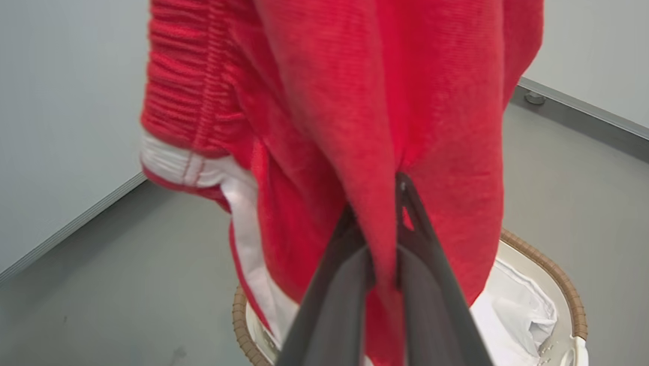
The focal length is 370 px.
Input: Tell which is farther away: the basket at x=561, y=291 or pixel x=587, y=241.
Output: pixel x=587, y=241
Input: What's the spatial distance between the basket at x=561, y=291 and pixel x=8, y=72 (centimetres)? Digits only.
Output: 59.1
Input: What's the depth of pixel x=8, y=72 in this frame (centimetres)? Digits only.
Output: 39.9
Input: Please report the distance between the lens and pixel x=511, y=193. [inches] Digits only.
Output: 21.7
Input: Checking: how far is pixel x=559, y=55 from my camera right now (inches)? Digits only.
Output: 19.9
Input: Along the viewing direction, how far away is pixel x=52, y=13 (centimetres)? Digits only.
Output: 39.7
